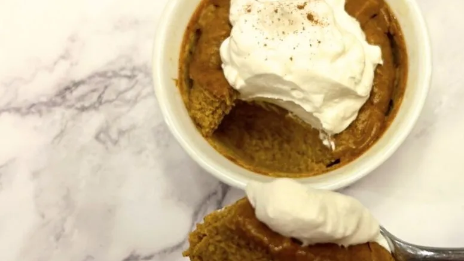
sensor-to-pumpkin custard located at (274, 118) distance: 29.6cm
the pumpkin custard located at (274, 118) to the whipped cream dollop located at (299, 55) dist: 3.1cm
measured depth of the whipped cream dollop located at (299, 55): 27.3cm
